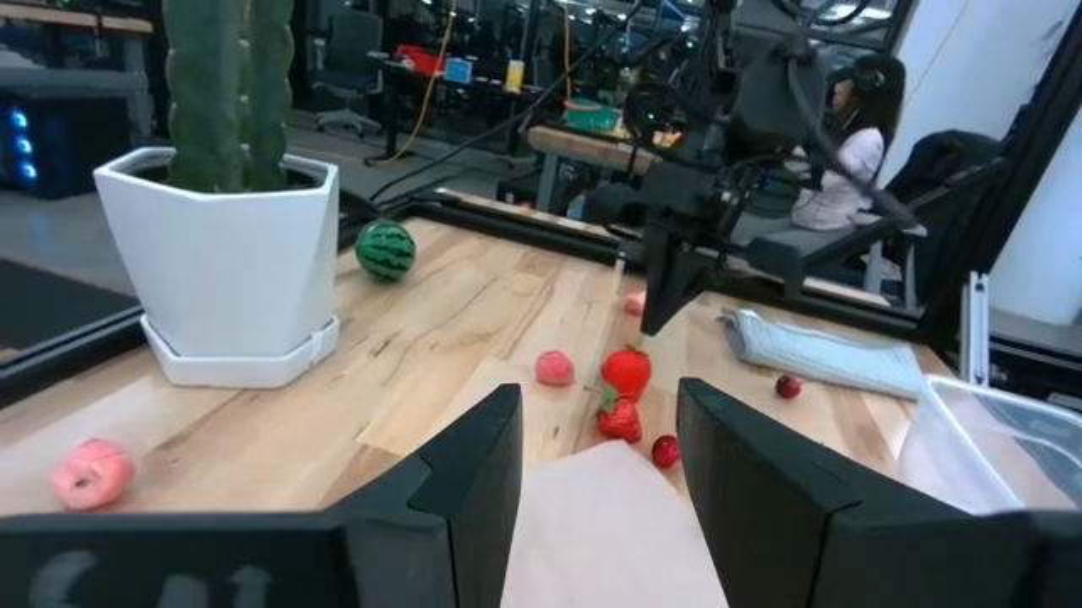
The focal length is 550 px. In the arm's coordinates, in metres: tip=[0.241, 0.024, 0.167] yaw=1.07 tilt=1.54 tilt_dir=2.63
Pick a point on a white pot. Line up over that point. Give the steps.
White pot: pixel (227, 254)
Going straight down, the gripper lands: below the image
Gap right in the image ≈ -0.193 m
Gap up in the image ≈ 0.224 m
Image right, in the arm's axes = (cos(yaw), sin(yaw)) = (cos(1.07), sin(1.07)) = (0.480, 0.877)
Image up, in the arm's axes = (-sin(yaw), cos(yaw)) = (-0.877, 0.480)
Move = gap right × image right + gap up × image up = -0.193 × (0.480, 0.877) + 0.224 × (-0.877, 0.480) = (-0.289, -0.062) m
Goal = tip + move = (0.241, 0.024) + (-0.289, -0.062) = (-0.048, -0.038) m
Length of the move = √((-0.289)² + (-0.062)²) = 0.296 m
Lined up already (within 0.02 m)? 0.296 ≥ 0.02, so no
